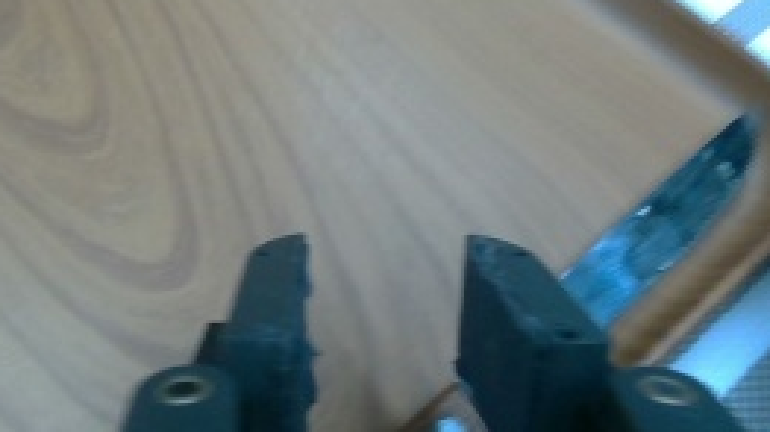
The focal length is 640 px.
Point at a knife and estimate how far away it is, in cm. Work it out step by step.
Pixel: (662, 213)
Opposite edges: (649, 193), (691, 239)
Size in pixels = √((691 - 649)² + (239 - 193)²) = 62 px
Actual size ≈ 1.4 cm
Distance = focal length · actual size / size in pixels = 640 · 1.4 / 62 = 14.5 cm
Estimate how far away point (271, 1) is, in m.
0.182
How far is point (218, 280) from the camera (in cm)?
14.4
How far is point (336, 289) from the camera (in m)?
0.143
